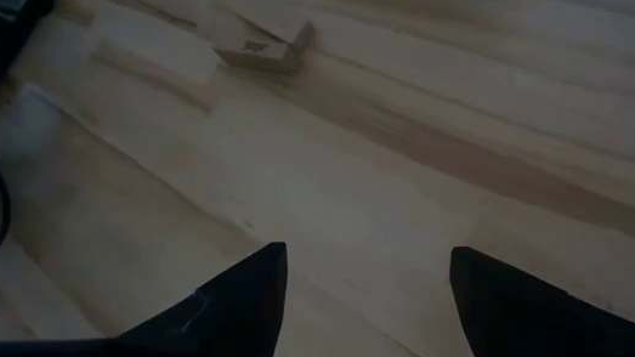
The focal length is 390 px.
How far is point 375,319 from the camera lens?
0.256 meters

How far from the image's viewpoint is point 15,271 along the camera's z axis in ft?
1.345

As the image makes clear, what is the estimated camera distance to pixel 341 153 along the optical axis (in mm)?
299

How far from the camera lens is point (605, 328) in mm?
59

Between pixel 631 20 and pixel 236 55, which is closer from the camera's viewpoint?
pixel 631 20

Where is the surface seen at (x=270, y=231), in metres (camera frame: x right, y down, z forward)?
(-0.036, 0.041, 0.305)

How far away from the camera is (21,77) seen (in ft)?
1.656

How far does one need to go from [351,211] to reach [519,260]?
0.114m

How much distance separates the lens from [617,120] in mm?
231

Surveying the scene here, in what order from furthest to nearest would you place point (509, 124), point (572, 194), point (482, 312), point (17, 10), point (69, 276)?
point (17, 10) > point (69, 276) > point (509, 124) > point (572, 194) > point (482, 312)

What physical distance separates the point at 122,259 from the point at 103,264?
0.071 ft

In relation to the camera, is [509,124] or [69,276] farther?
[69,276]

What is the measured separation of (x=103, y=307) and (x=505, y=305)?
366mm

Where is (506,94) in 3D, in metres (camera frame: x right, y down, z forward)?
(0.129, -0.057, 0.263)

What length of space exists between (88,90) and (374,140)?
0.338 metres

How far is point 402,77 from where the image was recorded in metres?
0.297

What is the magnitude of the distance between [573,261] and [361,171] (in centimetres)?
14.6

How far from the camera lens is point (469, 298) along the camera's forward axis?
0.093 metres

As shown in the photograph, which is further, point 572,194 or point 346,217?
point 346,217

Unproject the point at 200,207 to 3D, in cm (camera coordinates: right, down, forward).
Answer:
(-9.8, 2.4, 33.8)

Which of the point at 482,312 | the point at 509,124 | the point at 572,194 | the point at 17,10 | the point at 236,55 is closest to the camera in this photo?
the point at 482,312

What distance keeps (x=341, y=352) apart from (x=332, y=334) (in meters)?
0.013

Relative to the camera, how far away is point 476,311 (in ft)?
0.288
